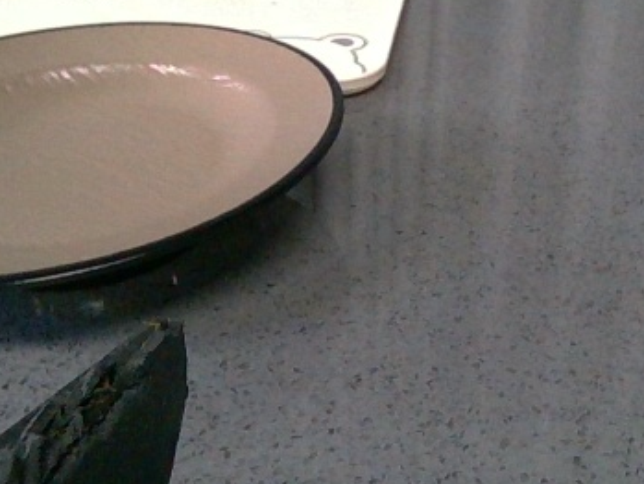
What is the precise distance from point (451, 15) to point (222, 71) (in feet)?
0.837

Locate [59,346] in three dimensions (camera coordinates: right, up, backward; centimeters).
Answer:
(-9.1, -3.6, -27.5)

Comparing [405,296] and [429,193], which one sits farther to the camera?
[429,193]

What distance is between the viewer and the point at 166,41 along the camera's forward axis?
39.6cm

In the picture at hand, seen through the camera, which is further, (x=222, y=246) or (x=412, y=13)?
(x=412, y=13)

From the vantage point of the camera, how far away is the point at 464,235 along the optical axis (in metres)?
0.319

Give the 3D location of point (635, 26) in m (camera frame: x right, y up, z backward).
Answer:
(0.243, 0.166, -0.535)

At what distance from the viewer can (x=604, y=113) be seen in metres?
0.413

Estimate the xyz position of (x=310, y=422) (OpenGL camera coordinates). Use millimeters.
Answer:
(-3, -56, -239)

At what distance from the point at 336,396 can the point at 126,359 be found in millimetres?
163

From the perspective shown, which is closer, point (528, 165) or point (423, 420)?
point (423, 420)

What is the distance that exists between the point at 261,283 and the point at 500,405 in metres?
0.108

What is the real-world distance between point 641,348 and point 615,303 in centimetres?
2.5

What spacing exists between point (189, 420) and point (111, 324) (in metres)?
0.059

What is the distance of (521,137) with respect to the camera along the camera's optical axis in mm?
393

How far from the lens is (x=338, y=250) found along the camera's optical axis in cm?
31.4

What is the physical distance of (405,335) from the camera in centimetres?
26.8

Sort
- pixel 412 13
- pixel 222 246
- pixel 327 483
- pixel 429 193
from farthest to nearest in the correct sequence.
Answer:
pixel 412 13
pixel 429 193
pixel 222 246
pixel 327 483

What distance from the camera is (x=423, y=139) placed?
15.54 inches

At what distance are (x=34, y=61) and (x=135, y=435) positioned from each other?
34.5cm

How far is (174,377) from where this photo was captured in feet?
0.330

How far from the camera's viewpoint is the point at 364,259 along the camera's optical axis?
0.308m

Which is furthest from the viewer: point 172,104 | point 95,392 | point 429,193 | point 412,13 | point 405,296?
point 412,13
